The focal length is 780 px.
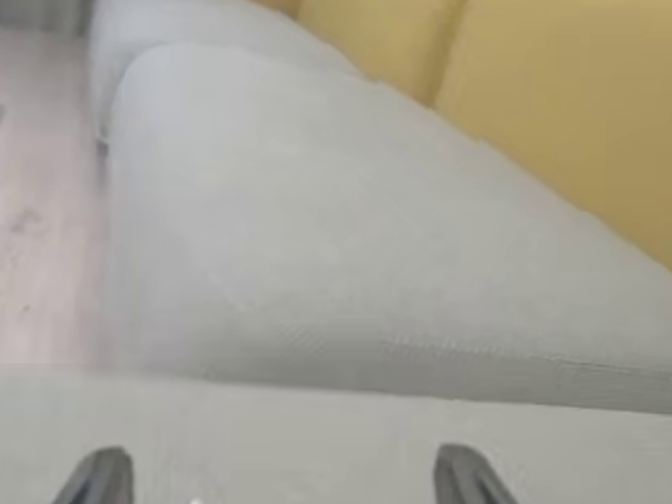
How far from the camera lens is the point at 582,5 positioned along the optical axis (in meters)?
1.231

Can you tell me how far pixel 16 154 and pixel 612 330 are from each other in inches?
59.54

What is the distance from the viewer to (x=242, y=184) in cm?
72.1

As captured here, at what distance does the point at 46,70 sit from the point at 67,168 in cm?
106.6

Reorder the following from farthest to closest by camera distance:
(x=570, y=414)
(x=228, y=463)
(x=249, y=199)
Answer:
(x=249, y=199) > (x=570, y=414) > (x=228, y=463)

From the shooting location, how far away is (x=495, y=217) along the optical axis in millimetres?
777

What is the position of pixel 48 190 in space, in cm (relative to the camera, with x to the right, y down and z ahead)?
(-59.7, -12.9, 161.6)

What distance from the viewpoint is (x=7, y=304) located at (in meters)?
1.121

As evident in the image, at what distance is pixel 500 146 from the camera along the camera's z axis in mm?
1353

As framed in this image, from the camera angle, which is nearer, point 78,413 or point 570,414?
point 78,413

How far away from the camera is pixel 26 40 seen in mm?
3052

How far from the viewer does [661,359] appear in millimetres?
626

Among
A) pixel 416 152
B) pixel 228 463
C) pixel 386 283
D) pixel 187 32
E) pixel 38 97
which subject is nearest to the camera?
pixel 228 463

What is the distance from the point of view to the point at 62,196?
1601 mm

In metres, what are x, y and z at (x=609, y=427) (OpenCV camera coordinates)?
(0.144, 0.092, 0.407)

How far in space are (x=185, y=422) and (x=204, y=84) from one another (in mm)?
852

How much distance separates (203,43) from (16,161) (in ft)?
1.719

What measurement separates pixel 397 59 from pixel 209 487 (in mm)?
1631

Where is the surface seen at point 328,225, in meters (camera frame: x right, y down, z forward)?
(-0.007, -0.021, 0.653)

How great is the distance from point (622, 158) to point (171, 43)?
2.623 feet

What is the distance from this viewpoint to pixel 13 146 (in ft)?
5.953

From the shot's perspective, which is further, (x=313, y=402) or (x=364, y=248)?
(x=364, y=248)

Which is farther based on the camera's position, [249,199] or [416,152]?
[416,152]
